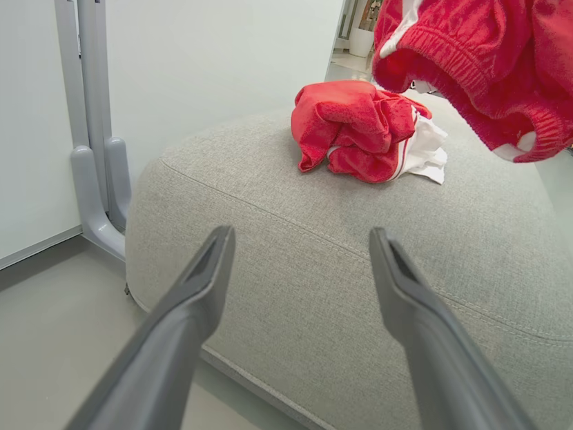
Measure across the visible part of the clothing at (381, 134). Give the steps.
Actual span: about 18.4 cm
Opposite edges: (291, 119), (440, 144)
Span in pixels = sqrt((440 - 291)^2 + (144 - 119)^2) = 151 px
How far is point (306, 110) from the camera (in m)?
0.372
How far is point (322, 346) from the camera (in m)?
0.332
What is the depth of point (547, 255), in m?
0.345
